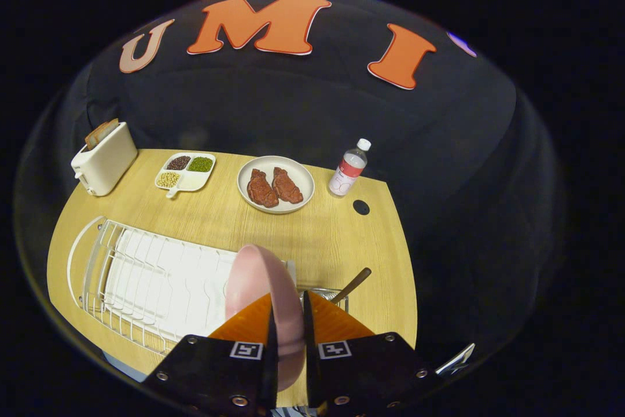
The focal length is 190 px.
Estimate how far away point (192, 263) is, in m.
0.32
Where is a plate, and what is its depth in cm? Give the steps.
Location: (264, 163)
Opposite edges: (238, 184), (313, 184)
Size in pixels = 313 - 238 = 75 px
Actual size ~ 18.8 cm
Depth = focal length * actual size / size in pixels = 190 * 18.8 / 75 = 47.6 cm
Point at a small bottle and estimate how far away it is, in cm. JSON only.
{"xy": [352, 165], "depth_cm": 38.8}
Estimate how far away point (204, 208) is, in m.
0.40
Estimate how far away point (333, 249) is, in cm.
39.1
